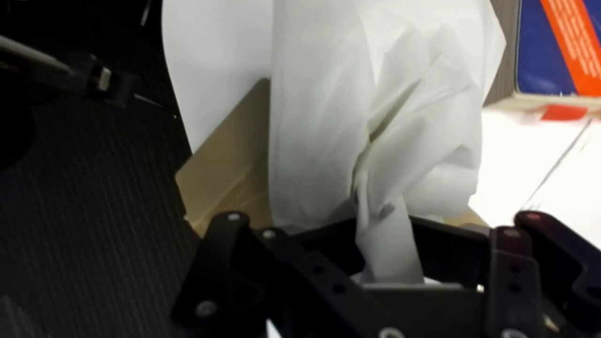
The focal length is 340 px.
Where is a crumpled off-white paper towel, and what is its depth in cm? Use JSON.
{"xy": [412, 140], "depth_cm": 12.5}
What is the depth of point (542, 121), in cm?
27.4
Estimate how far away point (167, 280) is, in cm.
110.8
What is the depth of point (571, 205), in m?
0.273
